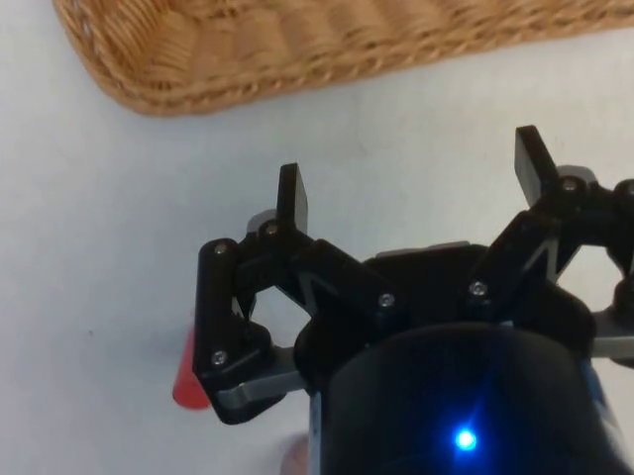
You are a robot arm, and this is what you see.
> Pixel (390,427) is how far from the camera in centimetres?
10.7 centimetres
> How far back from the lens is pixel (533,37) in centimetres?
26.3 centimetres
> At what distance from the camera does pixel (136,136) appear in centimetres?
35.5 centimetres
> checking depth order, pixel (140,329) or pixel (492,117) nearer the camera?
pixel (492,117)
